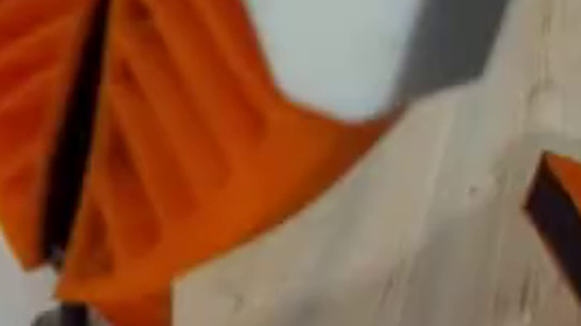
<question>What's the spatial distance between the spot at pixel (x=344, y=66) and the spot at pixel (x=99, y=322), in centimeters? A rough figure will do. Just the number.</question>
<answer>9</answer>
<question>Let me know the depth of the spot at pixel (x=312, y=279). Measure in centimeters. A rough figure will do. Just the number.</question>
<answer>40</answer>
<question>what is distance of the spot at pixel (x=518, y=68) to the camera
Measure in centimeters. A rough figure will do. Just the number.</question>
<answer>60</answer>
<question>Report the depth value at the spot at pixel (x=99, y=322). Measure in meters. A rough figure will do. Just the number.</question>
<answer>0.15</answer>
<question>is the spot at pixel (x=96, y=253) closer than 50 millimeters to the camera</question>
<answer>No</answer>
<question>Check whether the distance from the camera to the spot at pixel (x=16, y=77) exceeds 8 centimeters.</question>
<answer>Yes</answer>
